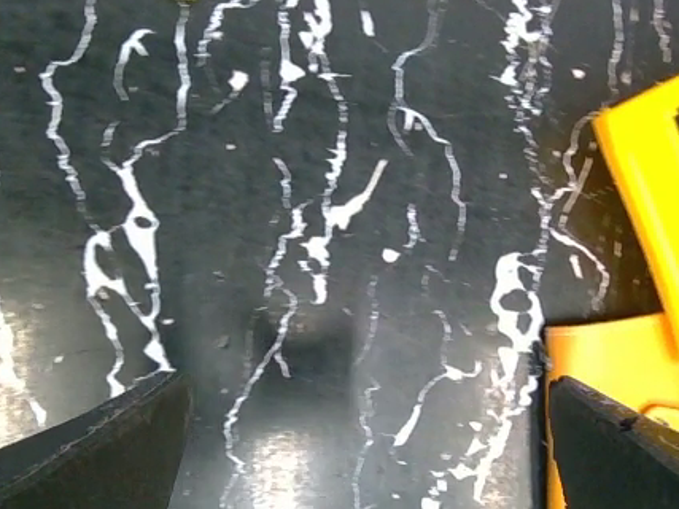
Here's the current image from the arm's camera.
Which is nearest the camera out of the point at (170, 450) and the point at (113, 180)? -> point at (170, 450)
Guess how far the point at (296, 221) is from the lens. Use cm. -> 24.9
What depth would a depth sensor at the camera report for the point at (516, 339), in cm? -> 27.0
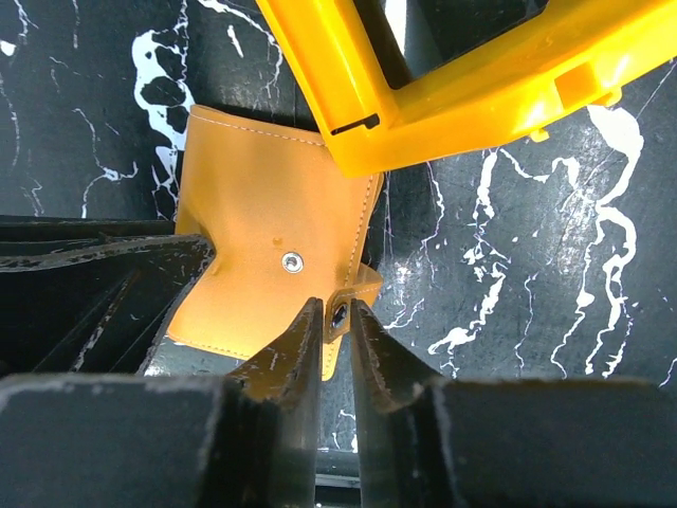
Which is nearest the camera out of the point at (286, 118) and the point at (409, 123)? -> point at (409, 123)
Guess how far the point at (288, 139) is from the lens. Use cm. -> 15.5
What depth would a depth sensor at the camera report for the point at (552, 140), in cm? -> 15.5
